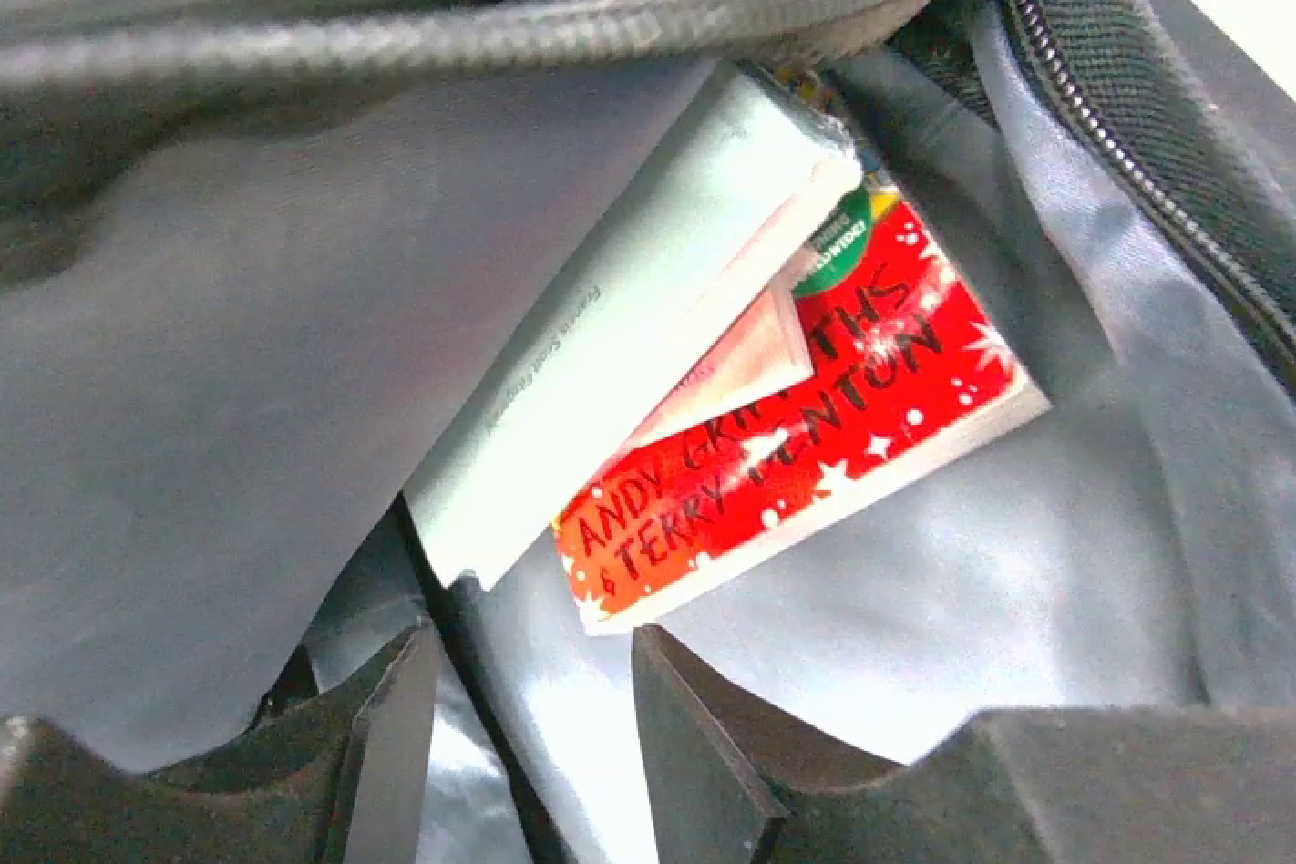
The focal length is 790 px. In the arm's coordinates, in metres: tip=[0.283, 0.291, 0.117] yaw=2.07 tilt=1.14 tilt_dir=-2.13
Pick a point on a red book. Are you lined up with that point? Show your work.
Red book: pixel (711, 496)
Spot straight below the gripper: (806, 618)
Error right in the image ≈ -0.007 m
Error up in the image ≈ 0.031 m
Image right, in the arm's axes = (cos(yaw), sin(yaw)) = (cos(2.07), sin(2.07)) = (-0.479, 0.878)
Image up, in the arm's axes = (-sin(yaw), cos(yaw)) = (-0.878, -0.479)
Move = error right × image right + error up × image up = -0.007 × (-0.479, 0.878) + 0.031 × (-0.878, -0.479) = (-0.024, -0.021) m
New position = tip + move = (0.283, 0.291) + (-0.024, -0.021) = (0.259, 0.270) m
Distance to move = √((-0.024)² + (-0.021)²) = 0.032 m
Lined up (within 0.02 m)? 0.032 ≥ 0.02, so no
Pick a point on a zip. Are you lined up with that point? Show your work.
Zip: pixel (1120, 159)
Spot straight below the gripper: (806, 618)
Error right in the image ≈ 0.092 m
Error up in the image ≈ 0.073 m
Image right, in the arm's axes = (cos(yaw), sin(yaw)) = (cos(2.07), sin(2.07)) = (-0.479, 0.878)
Image up, in the arm's axes = (-sin(yaw), cos(yaw)) = (-0.878, -0.479)
Move = error right × image right + error up × image up = 0.092 × (-0.479, 0.878) + 0.073 × (-0.878, -0.479) = (-0.108, 0.046) m
New position = tip + move = (0.283, 0.291) + (-0.108, 0.046) = (0.175, 0.337) m
Distance to move = √((-0.108)² + 0.046²) = 0.117 m
Lined up (within 0.02 m)? 0.117 ≥ 0.02, so no
